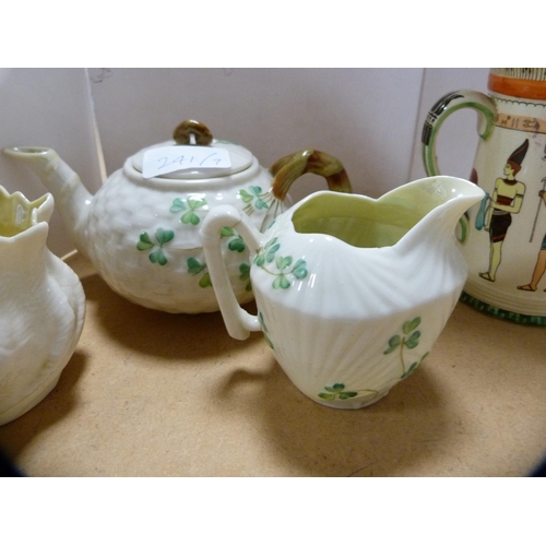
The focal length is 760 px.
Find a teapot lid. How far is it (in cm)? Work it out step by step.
Location: (199, 141)
Endpoints: (134, 154), (253, 156)
Apparent span = sqrt((253 - 134)**2 + (156 - 154)**2) = 119 px
True span ~ 7.7 cm
Distance = focal length * true span / apparent span = 760 * 7.7 / 119 = 49.2 cm
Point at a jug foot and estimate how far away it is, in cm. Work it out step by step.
Location: (352, 402)
Endpoints: (311, 399), (388, 393)
Apparent span = sqrt((388 - 311)**2 + (399 - 393)**2) = 77 px
True span ~ 4.4 cm
Distance = focal length * true span / apparent span = 760 * 4.4 / 77 = 43.4 cm
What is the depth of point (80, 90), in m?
0.570
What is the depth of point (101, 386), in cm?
45.5
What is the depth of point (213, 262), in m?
0.431
